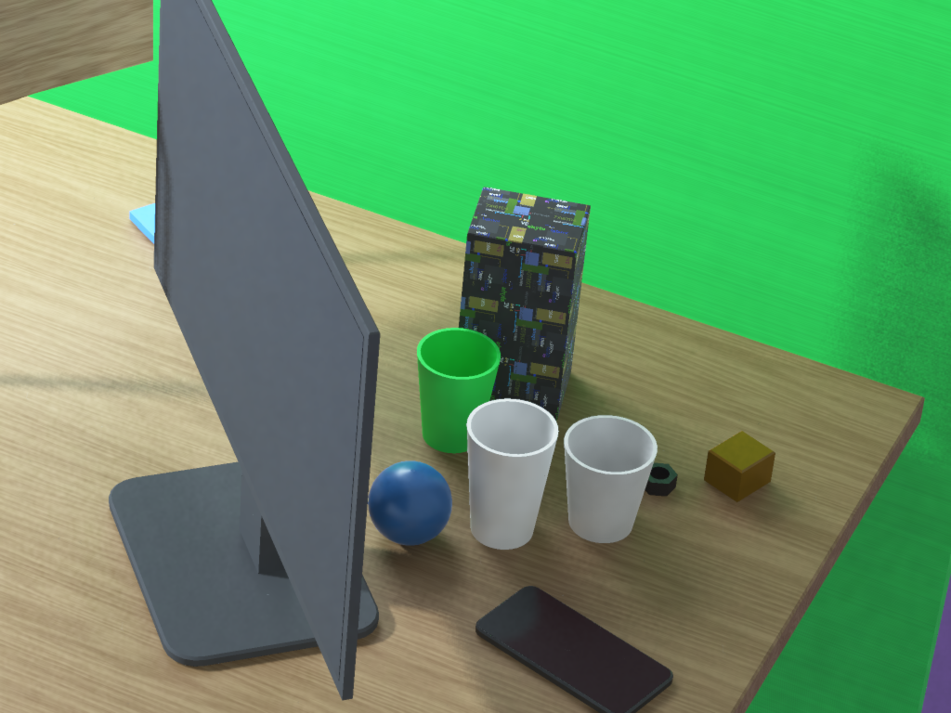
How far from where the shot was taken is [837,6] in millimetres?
3029

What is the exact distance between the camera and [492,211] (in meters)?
2.83

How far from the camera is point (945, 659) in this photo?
3859 millimetres

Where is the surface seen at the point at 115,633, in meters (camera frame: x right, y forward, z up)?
(-0.274, 2.648, -0.211)

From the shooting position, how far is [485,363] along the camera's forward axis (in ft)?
9.33

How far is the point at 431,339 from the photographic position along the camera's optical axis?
111.64 inches

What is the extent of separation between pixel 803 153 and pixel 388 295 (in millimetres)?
409

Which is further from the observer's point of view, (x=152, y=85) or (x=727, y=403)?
(x=152, y=85)

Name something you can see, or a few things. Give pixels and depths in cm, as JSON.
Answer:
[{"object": "cup", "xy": [453, 383], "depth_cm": 279.5}, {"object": "block", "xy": [739, 466], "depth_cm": 281.2}]

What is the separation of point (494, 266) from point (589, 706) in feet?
1.29

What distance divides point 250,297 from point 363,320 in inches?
11.57

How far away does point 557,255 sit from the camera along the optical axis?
2794 millimetres

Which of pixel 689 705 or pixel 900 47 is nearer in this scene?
pixel 689 705

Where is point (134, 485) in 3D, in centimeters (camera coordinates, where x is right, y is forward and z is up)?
(-27.2, 277.3, -10.3)

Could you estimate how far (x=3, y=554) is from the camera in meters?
2.71

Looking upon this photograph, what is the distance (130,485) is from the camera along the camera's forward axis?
9.096 ft

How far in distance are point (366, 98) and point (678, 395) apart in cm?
54.2

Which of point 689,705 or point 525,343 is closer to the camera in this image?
point 689,705
